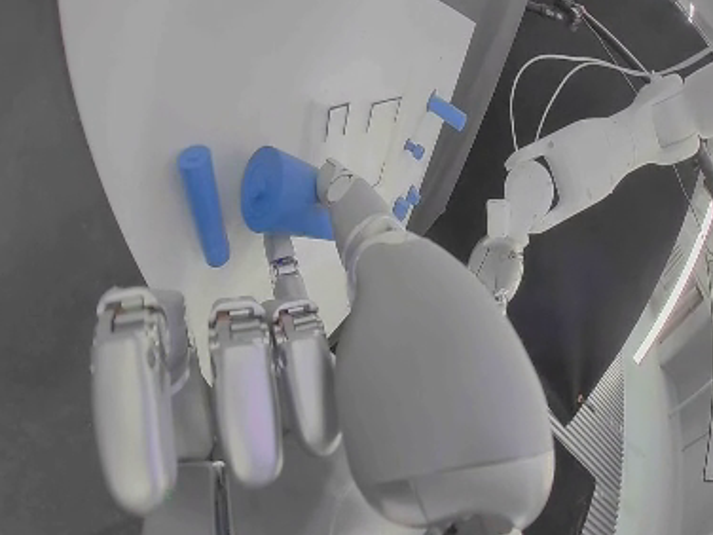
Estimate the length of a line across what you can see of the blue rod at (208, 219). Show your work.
Real span ≈ 5.3 cm
Edge pixels: (190, 146), (220, 266)
Apparent span = √((220 - 190)² + (266 - 146)²) = 124 px
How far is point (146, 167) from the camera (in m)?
0.08
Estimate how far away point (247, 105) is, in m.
0.10
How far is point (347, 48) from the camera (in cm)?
13.5
